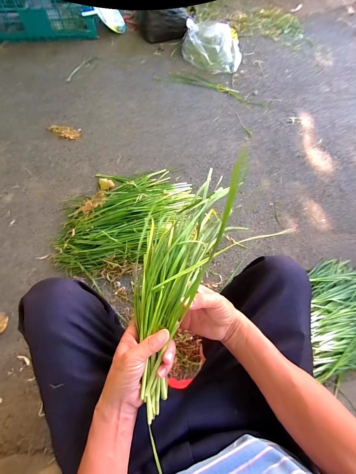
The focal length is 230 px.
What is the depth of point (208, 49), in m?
1.151
